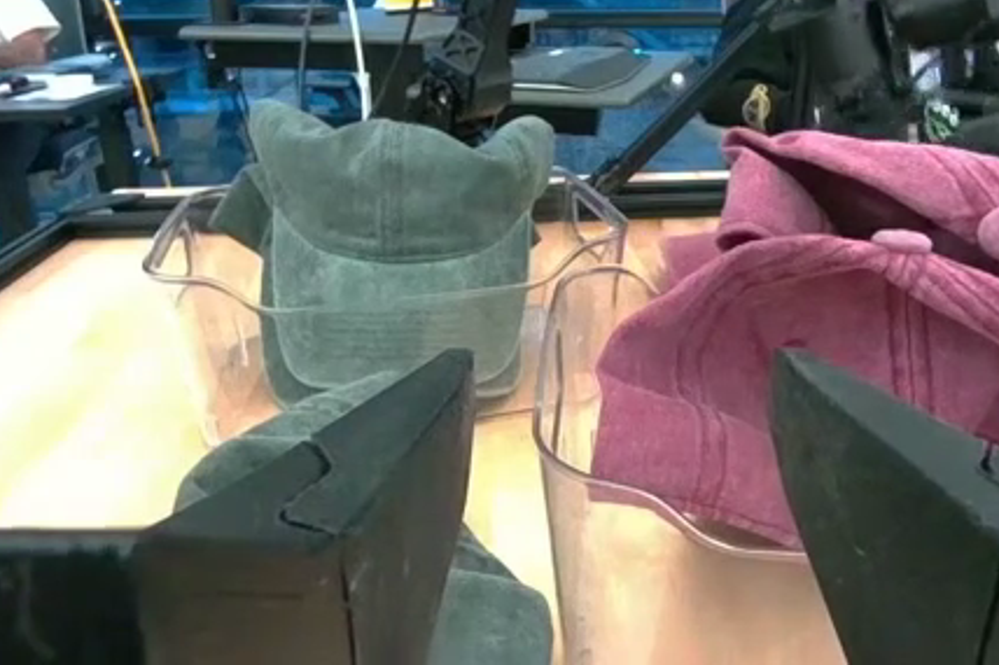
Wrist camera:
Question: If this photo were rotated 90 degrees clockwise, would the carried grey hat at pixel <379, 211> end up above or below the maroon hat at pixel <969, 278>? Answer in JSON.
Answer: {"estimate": "above"}

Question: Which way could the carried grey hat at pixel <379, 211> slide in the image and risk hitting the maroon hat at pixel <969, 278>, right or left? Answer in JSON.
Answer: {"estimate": "right"}

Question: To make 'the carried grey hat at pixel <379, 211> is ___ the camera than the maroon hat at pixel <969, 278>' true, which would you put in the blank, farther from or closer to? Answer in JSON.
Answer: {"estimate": "farther from"}

